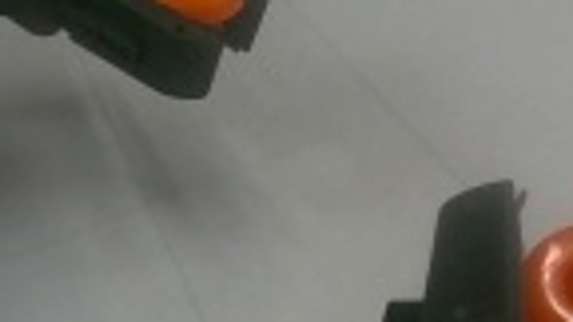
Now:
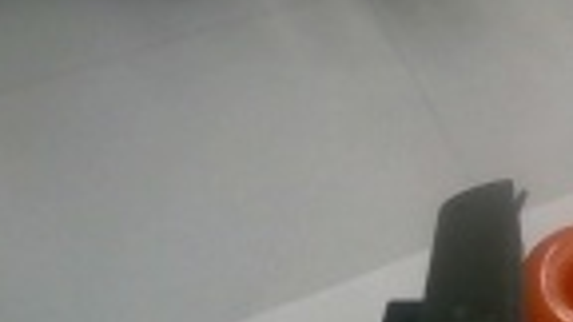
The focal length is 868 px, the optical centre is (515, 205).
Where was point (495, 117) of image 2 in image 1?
[252, 305]
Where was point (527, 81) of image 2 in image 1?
[280, 272]
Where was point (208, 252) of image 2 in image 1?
out of view
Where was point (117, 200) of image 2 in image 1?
out of view
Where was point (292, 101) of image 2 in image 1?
[85, 308]
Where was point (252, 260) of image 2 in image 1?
out of view
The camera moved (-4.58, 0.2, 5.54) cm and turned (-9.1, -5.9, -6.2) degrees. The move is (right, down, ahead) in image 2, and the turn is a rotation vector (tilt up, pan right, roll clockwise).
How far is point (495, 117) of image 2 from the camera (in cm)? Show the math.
Same point in image 1: (252, 305)
Lens distortion: small
With the camera's turn undone = (252, 305) rotated by (9.1, 5.9, 6.2) degrees = (346, 143)
Shift in x = 346 - 495 = -149 px
Pixels from centre = 346 - 515 = -169 px
Depth = (focal length * move right - pixels from centre * move ahead) / shift = (868 * (-4.58) - (-169) * 5.54) / (-149) = (-3975.44 - (-936.26)) / (-149) = -3039.18 / (-149) = 20.4 cm
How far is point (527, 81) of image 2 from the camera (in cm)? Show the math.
Same point in image 1: (280, 272)
Lens distortion: small
With the camera's turn undone = (280, 272) rotated by (9.1, 5.9, 6.2) degrees = (375, 114)
Shift in x = 375 - 527 = -152 px
Pixels from centre = 375 - 515 = -140 px
Depth = (focal length * move right - pixels from centre * move ahead) / shift = (868 * (-4.58) - (-140) * 5.54) / (-152) = (-3975.44 - (-775.6)) / (-152) = -3199.84 / (-152) = 21.1 cm
